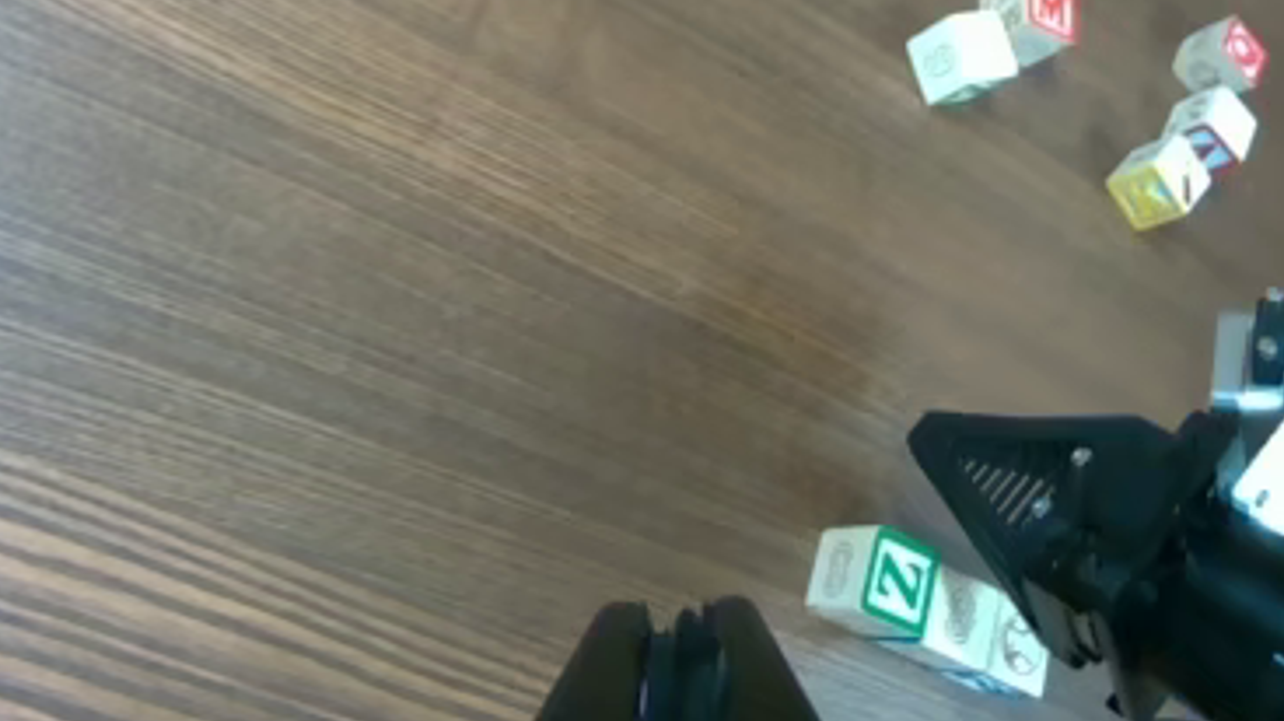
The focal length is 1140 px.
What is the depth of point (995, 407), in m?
0.46
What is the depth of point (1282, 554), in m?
0.30
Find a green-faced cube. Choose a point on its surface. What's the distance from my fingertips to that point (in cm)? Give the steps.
Where the fingertips would meet: pixel (671, 664), depth ≈ 9.5 cm
Green-faced cube: pixel (872, 586), depth ≈ 37.4 cm
Ahead = object depth - fingertip depth = 37.4 - 9.5 = 27.9 cm
Right of the fingertips ≈ 6.4 cm
Down from the fingertips ≈ 7.3 cm
Distance = √(ahead² + right² + down²) = √(27.9² + 6.4² + 7.3²) = 29.5 cm
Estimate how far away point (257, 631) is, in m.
0.31
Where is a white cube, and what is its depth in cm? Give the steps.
Pixel: (956, 50)
Edge pixels: (919, 73), (1004, 41)
Size in the image = √((1004 - 919)² + (73 - 41)²) = 91 px
Physical size ≈ 3.7 cm
Depth = focal length · physical size / size in the image = 1140 · 3.7 / 91 = 46.4 cm
